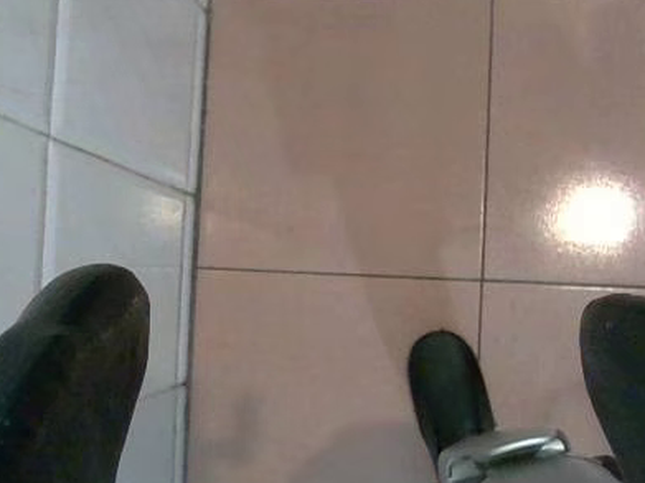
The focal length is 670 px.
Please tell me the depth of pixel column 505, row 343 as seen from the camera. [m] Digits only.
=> 0.659
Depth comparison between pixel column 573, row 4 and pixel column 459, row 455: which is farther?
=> pixel column 573, row 4
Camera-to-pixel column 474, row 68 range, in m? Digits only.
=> 0.678
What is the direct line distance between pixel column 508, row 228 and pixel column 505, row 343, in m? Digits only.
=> 0.114
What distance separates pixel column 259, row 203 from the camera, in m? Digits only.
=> 0.710
